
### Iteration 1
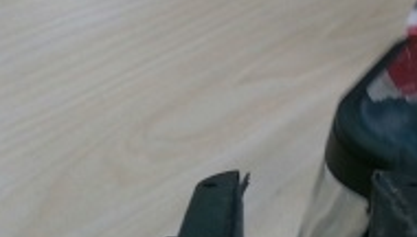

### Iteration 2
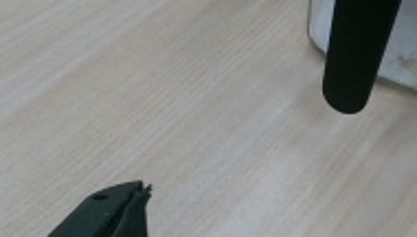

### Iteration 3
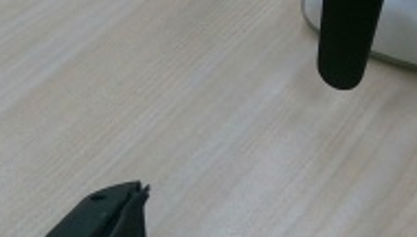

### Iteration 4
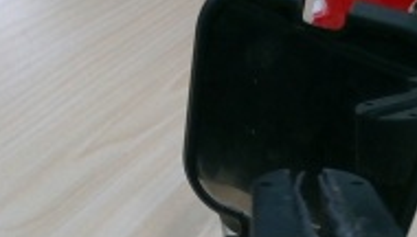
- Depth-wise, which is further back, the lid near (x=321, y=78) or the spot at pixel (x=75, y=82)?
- The spot at pixel (x=75, y=82).
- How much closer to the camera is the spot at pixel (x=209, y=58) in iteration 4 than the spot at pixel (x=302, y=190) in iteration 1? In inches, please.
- 2.9 inches.
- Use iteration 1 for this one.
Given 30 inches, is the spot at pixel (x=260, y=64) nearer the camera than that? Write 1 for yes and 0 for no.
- 1
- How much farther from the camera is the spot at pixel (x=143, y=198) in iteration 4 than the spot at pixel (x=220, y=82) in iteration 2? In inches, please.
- 3.6 inches.
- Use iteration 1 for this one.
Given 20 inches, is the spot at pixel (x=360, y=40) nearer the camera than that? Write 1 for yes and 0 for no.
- 1
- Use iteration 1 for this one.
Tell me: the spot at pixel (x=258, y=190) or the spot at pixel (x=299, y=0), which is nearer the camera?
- The spot at pixel (x=258, y=190).
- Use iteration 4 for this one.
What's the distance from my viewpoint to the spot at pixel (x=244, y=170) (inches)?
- 6.6 inches.
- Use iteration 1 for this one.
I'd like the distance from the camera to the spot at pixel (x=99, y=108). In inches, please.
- 10.5 inches.
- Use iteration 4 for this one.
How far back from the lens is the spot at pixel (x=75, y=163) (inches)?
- 12.4 inches.
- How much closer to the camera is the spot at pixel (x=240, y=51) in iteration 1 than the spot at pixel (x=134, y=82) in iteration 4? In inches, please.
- 2.4 inches.
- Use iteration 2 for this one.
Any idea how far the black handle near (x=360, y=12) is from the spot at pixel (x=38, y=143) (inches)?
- 4.8 inches.
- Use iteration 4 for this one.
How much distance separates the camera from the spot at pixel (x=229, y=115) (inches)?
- 6.4 inches.
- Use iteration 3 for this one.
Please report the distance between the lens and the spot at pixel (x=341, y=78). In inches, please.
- 6.0 inches.
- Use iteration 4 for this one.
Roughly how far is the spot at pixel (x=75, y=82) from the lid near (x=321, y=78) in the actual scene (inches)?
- 11.1 inches.
